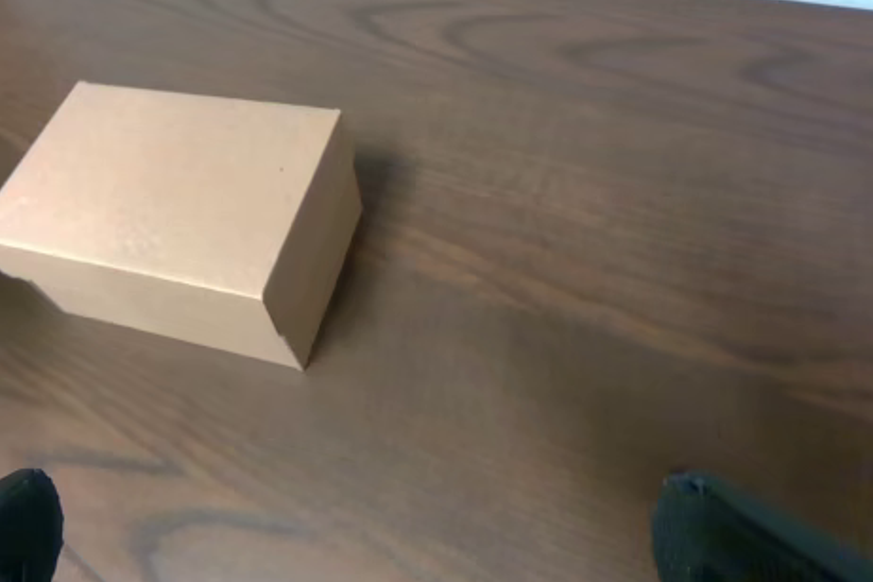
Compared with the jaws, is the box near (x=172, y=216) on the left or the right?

left

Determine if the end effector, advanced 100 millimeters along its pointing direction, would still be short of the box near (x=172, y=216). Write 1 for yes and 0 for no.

1

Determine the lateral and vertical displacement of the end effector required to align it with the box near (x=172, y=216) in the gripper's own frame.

100 millimeters left, then 32 millimeters down

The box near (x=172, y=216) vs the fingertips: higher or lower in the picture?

higher

